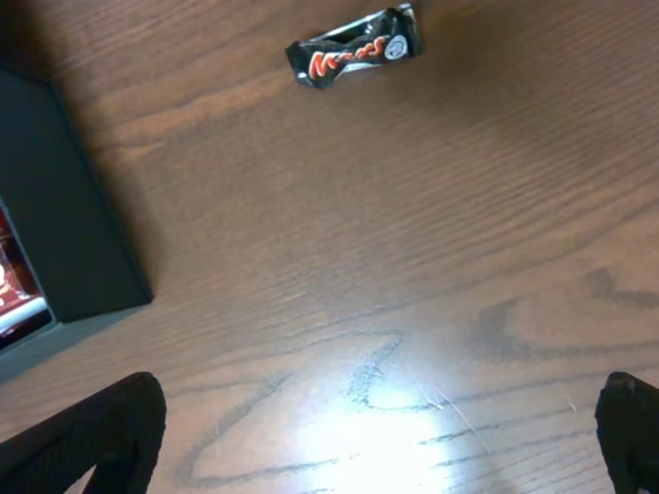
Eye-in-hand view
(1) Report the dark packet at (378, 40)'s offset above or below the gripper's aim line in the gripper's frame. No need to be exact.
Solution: 3 inches up
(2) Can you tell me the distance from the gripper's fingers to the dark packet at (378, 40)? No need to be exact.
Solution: 9 inches
